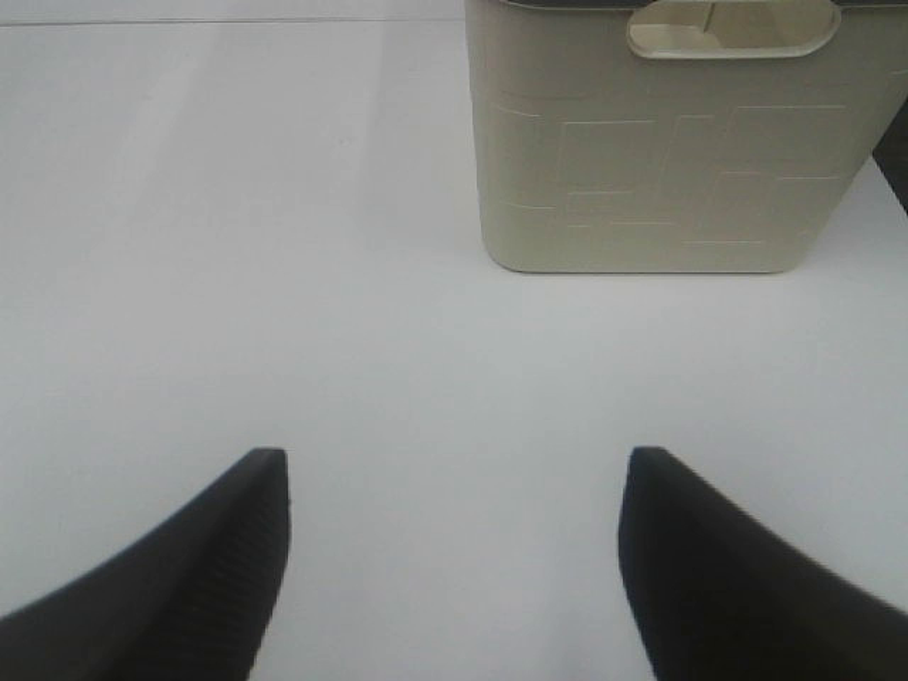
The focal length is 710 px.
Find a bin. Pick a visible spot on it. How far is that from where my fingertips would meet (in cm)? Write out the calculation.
Where the fingertips would meet: pixel (455, 500), depth ≈ 12.0 cm
Bin: pixel (667, 135), depth ≈ 34.0 cm
Ahead = object depth - fingertip depth = 34.0 - 12.0 = 22.0 cm
Right of the fingertips ≈ 10.1 cm
Down from the fingertips ≈ -11.7 cm
Straight-line distance = √(ahead² + right² + down²) = √(22.0² + 10.1² + (-11.7)²) = 26.9 cm
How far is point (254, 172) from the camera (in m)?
0.478
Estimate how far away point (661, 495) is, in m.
0.101
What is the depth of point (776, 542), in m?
0.088
